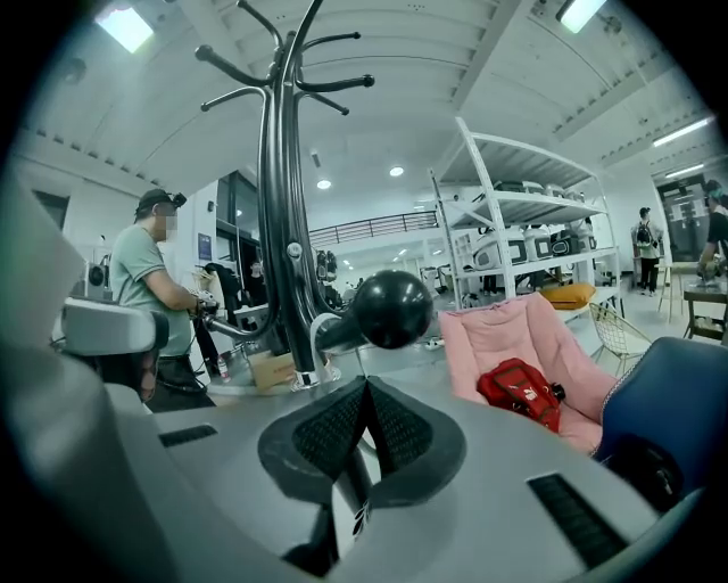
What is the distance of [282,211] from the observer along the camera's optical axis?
5.60 inches

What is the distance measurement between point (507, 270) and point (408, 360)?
1.359 metres

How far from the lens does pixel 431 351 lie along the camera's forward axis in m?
1.846

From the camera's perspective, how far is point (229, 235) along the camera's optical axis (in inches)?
126.60

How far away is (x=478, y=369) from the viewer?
26.09 inches

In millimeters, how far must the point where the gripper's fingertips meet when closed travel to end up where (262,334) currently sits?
118

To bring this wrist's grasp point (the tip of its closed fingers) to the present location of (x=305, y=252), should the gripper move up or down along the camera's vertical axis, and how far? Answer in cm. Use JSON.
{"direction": "up", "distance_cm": 9.0}

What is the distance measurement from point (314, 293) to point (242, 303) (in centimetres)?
333.2

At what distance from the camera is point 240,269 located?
11.238 feet

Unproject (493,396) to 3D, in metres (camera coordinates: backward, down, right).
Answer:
(-0.479, 0.374, 0.453)

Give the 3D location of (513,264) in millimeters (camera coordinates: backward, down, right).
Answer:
(-895, -178, 936)

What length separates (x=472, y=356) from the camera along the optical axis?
711 mm

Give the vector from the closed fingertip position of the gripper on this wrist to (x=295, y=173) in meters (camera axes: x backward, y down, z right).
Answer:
(-0.042, -0.175, -0.066)

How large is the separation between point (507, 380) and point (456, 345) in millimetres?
273

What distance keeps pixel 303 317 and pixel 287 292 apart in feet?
0.088

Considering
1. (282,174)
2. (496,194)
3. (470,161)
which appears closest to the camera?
(282,174)

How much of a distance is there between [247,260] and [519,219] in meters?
5.061

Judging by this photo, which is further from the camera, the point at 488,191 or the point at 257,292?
the point at 257,292

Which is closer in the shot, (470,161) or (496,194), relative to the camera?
(496,194)

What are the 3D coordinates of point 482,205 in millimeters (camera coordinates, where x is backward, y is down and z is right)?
(-852, -522, 695)

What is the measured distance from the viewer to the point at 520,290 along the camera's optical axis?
1.724 metres

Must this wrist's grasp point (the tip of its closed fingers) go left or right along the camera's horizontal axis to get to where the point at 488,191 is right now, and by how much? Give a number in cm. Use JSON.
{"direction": "right", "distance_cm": 66.1}

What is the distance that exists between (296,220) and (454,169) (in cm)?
153.6

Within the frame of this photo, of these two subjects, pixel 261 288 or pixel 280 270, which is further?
pixel 261 288

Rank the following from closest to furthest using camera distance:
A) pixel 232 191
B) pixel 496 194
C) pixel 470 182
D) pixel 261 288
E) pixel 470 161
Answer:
pixel 496 194, pixel 470 161, pixel 470 182, pixel 261 288, pixel 232 191

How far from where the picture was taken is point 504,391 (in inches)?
18.90

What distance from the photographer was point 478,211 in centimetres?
92.7
